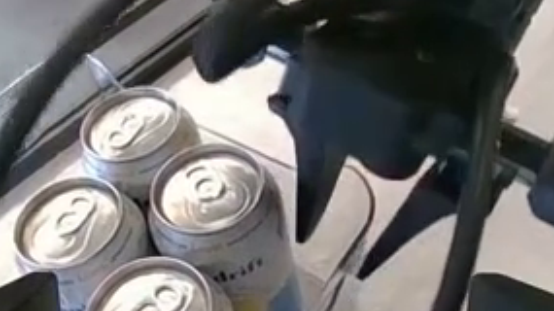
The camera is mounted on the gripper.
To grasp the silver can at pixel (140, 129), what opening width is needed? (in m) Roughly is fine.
About 0.06 m.
